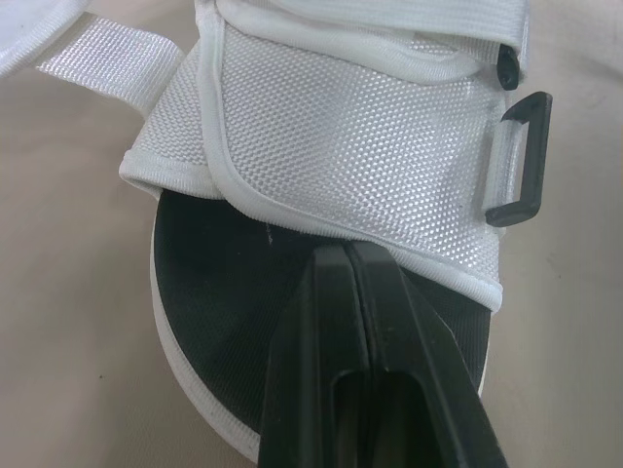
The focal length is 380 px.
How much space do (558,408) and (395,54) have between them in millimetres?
105

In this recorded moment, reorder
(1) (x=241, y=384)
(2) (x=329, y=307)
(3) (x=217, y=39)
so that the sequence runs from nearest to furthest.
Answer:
(2) (x=329, y=307)
(1) (x=241, y=384)
(3) (x=217, y=39)

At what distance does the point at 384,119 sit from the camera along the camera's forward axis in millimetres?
101

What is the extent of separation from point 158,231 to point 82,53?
63 mm

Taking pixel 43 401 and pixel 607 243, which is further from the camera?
pixel 607 243

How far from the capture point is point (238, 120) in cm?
10.2

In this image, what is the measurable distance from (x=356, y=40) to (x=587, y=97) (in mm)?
169

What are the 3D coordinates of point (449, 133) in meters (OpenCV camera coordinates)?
(0.038, -0.028, 0.107)

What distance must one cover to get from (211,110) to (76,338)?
73 millimetres

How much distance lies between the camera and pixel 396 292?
0.07 m

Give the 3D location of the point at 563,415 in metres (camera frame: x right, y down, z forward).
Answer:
(0.068, 0.049, 0.103)

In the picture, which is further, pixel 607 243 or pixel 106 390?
pixel 607 243

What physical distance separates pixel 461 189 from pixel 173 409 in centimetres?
9.4

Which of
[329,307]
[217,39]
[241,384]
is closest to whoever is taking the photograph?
[329,307]

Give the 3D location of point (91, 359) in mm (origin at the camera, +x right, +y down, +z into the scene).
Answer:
(-59, 33, 102)

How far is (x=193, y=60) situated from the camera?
119mm

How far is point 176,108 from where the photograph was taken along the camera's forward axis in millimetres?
113

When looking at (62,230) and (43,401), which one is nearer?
(43,401)

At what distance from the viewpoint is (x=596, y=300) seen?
12.6 cm

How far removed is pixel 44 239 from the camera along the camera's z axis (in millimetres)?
123

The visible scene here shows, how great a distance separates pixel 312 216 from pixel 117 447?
0.07m

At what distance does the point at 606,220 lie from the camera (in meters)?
0.15

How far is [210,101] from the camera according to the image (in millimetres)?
105
